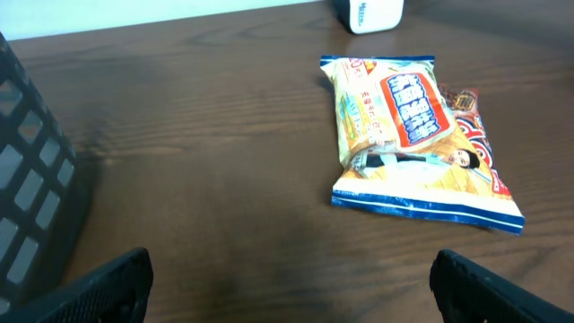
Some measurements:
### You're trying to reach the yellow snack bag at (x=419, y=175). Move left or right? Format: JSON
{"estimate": "right"}

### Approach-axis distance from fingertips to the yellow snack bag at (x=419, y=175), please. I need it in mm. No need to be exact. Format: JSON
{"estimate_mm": 113}

